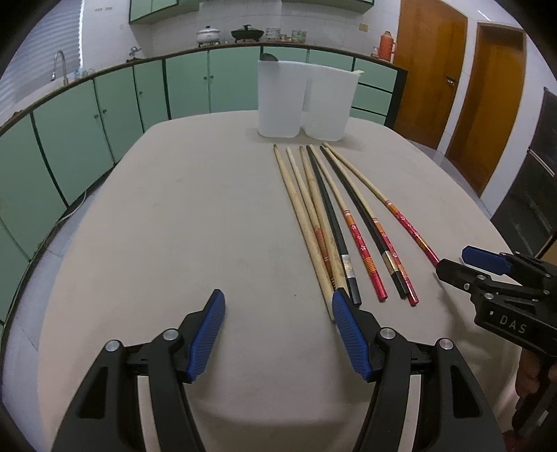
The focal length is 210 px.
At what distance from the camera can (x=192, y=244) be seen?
15.6cm

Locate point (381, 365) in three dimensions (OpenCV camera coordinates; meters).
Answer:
(0.037, 0.046, 0.060)

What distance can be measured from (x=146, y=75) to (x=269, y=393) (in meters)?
2.075

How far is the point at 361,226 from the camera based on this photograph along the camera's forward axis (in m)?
0.182

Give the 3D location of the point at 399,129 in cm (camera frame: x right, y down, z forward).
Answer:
(140.0, -123.6, 194.8)

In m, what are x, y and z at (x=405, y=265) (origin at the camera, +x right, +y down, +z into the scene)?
(0.106, 0.024, 0.154)

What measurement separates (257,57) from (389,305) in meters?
1.865

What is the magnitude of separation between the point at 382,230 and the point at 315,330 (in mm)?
110

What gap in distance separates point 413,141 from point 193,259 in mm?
2755

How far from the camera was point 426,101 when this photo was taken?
1.591 meters

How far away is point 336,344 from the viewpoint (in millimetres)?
112

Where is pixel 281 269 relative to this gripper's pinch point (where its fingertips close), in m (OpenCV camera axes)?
(0.002, -0.012, 0.016)

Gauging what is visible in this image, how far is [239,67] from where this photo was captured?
1327 millimetres

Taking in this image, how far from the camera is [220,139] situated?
0.958 feet

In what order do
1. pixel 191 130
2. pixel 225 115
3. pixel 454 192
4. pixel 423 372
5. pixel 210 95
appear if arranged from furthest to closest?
pixel 210 95, pixel 225 115, pixel 191 130, pixel 454 192, pixel 423 372

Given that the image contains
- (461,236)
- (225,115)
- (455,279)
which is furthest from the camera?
(225,115)

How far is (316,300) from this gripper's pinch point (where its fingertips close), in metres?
0.025

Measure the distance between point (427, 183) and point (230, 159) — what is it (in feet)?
0.942

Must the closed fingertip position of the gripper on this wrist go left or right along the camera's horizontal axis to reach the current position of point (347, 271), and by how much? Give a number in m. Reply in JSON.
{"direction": "right", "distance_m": 0.049}

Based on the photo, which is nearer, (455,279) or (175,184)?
(455,279)

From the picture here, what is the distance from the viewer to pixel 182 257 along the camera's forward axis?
0.147 m

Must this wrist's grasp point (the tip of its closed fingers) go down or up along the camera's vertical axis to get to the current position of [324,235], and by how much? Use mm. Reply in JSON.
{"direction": "up", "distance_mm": 36}

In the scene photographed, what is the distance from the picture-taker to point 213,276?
13.9cm

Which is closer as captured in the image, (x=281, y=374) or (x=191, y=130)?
(x=281, y=374)

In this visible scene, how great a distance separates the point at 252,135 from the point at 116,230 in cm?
24.0

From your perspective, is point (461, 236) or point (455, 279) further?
point (461, 236)

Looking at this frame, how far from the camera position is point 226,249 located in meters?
0.155
